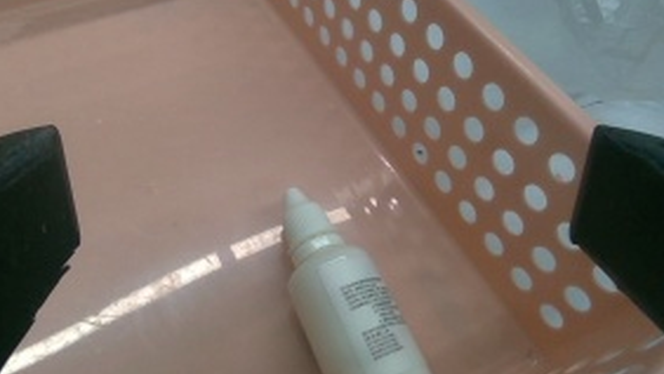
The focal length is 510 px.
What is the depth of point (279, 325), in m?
0.182
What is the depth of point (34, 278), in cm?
7.3
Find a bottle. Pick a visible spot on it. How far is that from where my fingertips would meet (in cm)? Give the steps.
Where the fingertips would meet: at (322, 154), depth ≈ 10.8 cm
Bottle: at (370, 358), depth ≈ 14.9 cm
Ahead = object depth - fingertip depth = 14.9 - 10.8 = 4.1 cm
Right of the fingertips ≈ 1.6 cm
Down from the fingertips ≈ 5.8 cm
Distance = √(ahead² + right² + down²) = √(4.1² + 1.6² + 5.8²) = 7.3 cm
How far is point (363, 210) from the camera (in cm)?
21.0
